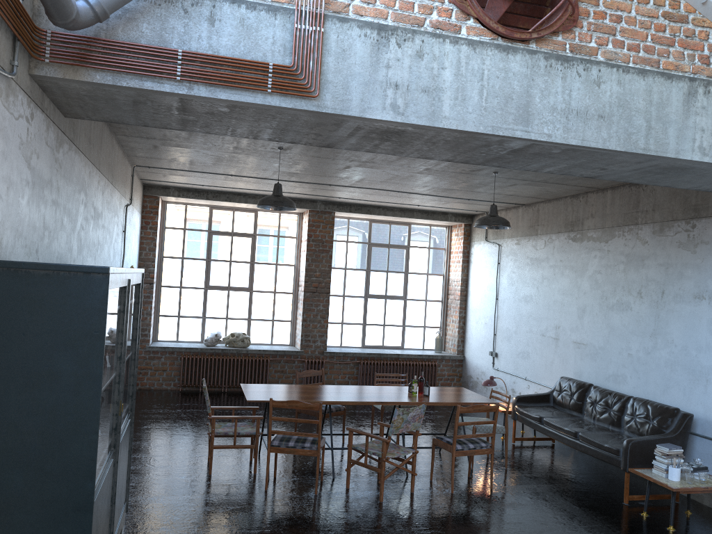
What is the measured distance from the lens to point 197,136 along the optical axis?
730cm

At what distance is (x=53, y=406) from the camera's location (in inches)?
128

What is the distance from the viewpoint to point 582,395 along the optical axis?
8.72 meters

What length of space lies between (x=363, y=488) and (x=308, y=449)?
826 mm

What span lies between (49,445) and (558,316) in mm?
8395

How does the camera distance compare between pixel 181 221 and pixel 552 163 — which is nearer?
pixel 552 163

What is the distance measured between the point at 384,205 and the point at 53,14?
9.65 metres

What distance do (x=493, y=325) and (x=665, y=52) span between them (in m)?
7.77

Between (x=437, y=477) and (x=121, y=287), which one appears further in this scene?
(x=437, y=477)

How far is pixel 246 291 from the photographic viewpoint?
13028 mm

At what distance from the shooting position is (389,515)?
611 centimetres

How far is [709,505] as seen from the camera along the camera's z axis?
6947mm

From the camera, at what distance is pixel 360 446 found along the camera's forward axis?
690 cm

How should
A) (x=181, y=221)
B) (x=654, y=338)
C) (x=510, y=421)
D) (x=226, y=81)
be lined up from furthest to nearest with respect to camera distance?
(x=181, y=221), (x=510, y=421), (x=654, y=338), (x=226, y=81)

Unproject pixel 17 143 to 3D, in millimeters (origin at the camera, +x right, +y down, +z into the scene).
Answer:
(-1969, -718, 3589)

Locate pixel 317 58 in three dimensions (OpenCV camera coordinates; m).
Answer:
(-0.26, -1.40, 4.15)

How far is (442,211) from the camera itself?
42.8ft

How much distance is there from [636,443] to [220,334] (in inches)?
322

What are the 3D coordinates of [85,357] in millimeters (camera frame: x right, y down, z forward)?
(-1441, 483, 3280)

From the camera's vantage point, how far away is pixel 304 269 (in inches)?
496

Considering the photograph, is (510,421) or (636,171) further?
(510,421)

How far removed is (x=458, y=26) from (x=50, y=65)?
278 centimetres

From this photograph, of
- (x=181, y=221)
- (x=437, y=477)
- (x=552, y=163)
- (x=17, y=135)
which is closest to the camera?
(x=17, y=135)
